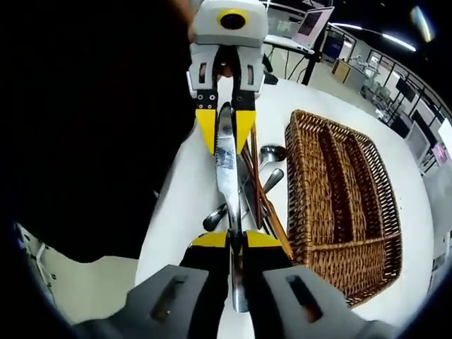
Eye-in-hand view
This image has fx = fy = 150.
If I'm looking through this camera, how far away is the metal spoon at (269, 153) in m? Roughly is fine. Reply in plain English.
The depth of the metal spoon at (269, 153) is 0.25 metres.
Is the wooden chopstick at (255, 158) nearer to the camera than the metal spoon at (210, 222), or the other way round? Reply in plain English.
When the metal spoon at (210, 222) and the wooden chopstick at (255, 158) are compared by distance to the camera, the closer is the metal spoon.
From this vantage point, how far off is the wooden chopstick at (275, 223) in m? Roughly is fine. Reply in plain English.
The distance between the lens and the wooden chopstick at (275, 223) is 0.17 metres.
